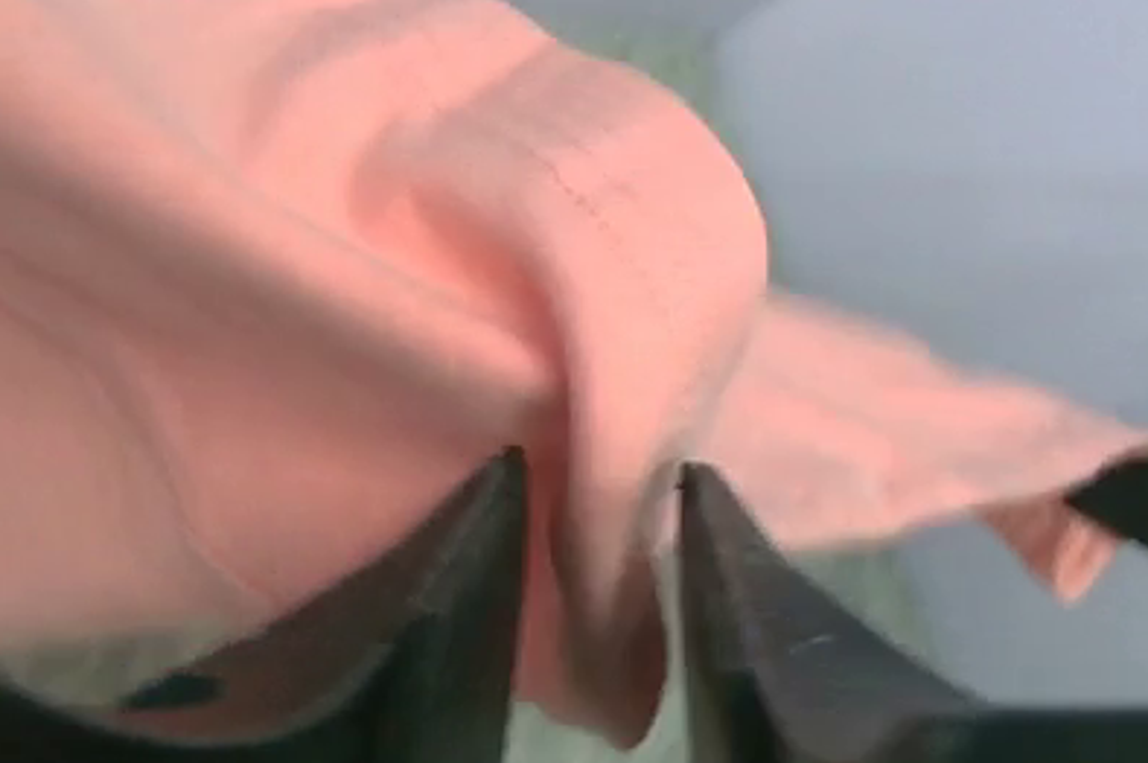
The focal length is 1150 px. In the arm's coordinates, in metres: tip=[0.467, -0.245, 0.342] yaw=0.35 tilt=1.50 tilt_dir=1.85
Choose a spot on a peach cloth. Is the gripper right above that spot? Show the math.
Peach cloth: pixel (252, 269)
Spot straight below the gripper: (600, 483)
Error right in the image ≈ -0.043 m
Error up in the image ≈ 0.026 m
Image right, in the arm's axes = (cos(yaw), sin(yaw)) = (cos(0.35), sin(0.35)) = (0.939, 0.343)
Image up, in the arm's axes = (-sin(yaw), cos(yaw)) = (-0.343, 0.939)
Move = error right · image right + error up · image up = -0.043 · (0.939, 0.343) + 0.026 · (-0.343, 0.939) = (-0.049, 0.010) m
New position = tip + move = (0.467, -0.245) + (-0.049, 0.010) = (0.418, -0.235) m
Length of the move = √((-0.049)² + 0.010²) = 0.050 m
Lined up (within 0.02 m)? 0.050 ≥ 0.02, so no
